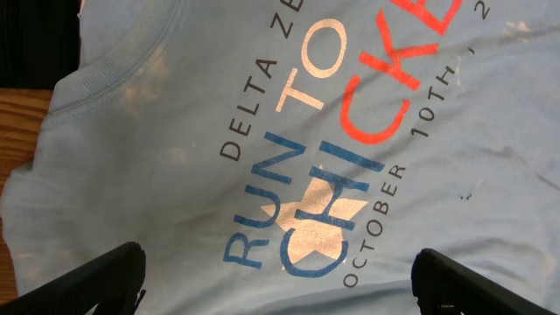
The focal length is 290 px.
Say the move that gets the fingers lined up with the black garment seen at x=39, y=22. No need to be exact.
13 cm to the left, 7 cm up
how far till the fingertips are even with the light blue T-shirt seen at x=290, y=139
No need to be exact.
12 cm
